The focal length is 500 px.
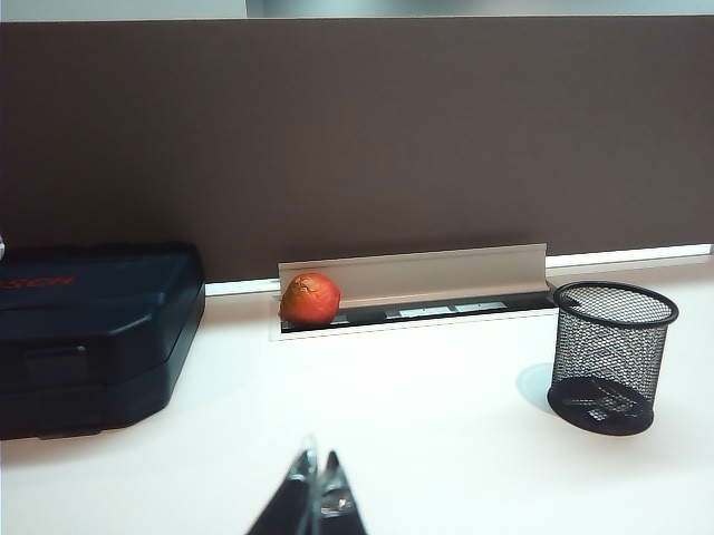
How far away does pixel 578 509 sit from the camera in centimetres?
33.3

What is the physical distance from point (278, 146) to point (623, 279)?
513mm

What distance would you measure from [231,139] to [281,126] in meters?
0.063

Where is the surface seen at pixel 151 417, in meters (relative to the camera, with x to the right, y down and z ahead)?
(-0.188, 0.130, 0.445)

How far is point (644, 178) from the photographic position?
2.380 feet

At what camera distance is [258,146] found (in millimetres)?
626

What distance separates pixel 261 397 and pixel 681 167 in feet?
2.165

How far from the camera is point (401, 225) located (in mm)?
694

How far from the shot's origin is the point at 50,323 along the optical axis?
417mm

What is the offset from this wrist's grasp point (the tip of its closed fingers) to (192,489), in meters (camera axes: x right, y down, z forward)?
(-0.114, 0.119, 0.267)

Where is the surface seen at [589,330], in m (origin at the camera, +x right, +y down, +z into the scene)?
(0.170, 0.047, 0.388)

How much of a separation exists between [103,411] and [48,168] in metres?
0.337

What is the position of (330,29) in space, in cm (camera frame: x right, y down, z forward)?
(-4.2, -27.8, 59.0)

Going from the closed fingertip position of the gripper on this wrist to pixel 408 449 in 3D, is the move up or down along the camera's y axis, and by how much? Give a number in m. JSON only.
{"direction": "down", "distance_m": 0.103}

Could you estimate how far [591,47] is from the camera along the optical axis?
2.113 ft

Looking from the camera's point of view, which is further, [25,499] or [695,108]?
[695,108]

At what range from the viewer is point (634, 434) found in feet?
1.323

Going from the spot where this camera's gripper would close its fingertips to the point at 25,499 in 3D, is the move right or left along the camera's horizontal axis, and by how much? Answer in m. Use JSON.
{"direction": "left", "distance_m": 0.231}

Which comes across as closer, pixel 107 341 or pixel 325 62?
pixel 107 341

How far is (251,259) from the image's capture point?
26.74 inches

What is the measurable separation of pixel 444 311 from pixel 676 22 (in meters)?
0.476

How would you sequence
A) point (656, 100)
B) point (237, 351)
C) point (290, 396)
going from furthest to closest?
1. point (656, 100)
2. point (237, 351)
3. point (290, 396)

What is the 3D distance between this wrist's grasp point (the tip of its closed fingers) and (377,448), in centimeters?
31.9

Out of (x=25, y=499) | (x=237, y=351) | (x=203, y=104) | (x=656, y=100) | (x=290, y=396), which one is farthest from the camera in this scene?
(x=656, y=100)

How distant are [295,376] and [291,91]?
33.7cm

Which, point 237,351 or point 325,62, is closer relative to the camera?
point 237,351

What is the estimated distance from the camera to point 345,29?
592 mm
